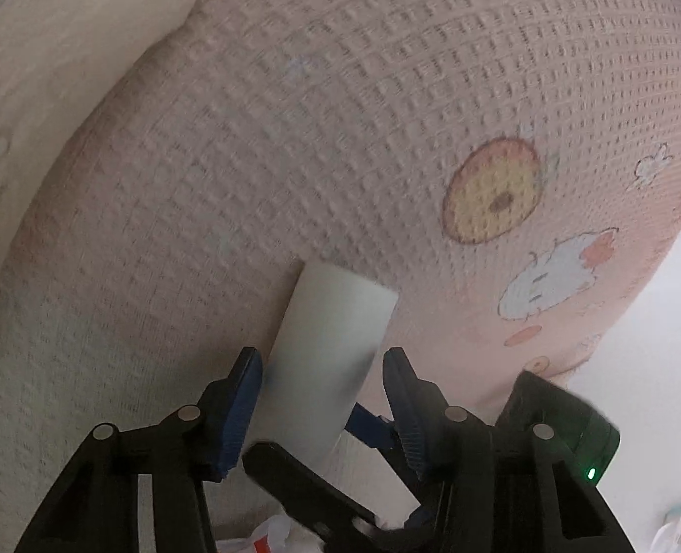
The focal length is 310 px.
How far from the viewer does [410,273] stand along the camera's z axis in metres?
0.168

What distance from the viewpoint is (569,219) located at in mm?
170

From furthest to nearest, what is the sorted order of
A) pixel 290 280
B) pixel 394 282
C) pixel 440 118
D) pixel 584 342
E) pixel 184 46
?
1. pixel 584 342
2. pixel 394 282
3. pixel 290 280
4. pixel 440 118
5. pixel 184 46

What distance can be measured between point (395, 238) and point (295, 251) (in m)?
0.050

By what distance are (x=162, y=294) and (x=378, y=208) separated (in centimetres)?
9.5

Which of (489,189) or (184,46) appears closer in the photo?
(184,46)

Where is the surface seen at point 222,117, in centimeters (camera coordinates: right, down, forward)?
(-3.7, -5.1, 8.3)

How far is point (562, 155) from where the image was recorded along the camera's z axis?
123 millimetres

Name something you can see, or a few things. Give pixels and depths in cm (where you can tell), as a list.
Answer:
- pink waffle-weave blanket [333,118]: 9.7 cm
- white cylinder-shaped roll [333,343]: 11.7 cm
- pale printed pillow [34,93]

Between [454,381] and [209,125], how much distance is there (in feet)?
1.270

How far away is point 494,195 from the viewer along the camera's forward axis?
0.456 feet

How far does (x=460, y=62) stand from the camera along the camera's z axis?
3.44 inches

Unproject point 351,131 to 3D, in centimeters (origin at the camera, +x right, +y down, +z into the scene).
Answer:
(0.4, -5.2, 10.2)

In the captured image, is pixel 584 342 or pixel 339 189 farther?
pixel 584 342

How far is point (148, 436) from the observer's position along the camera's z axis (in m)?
0.064

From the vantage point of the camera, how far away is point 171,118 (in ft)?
0.244

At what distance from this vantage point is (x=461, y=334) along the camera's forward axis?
0.262 m

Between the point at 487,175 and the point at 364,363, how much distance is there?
0.103 metres
